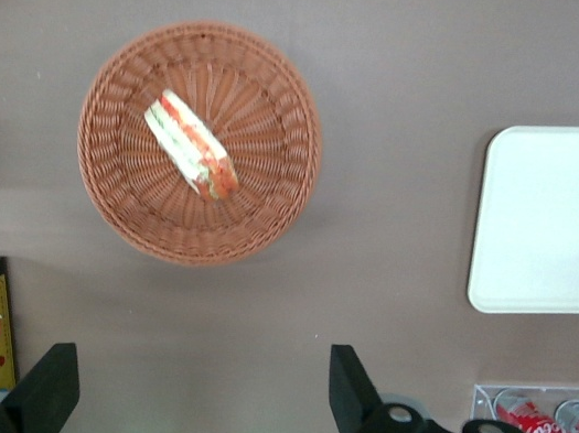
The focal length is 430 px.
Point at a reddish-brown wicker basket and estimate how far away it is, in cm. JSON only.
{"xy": [126, 202], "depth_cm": 55.6}
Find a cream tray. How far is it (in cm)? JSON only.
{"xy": [533, 220], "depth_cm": 59.2}
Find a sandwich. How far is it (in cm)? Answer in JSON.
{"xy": [189, 145], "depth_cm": 46.4}
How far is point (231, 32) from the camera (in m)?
0.486
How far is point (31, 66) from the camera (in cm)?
54.2
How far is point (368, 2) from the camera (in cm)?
53.0
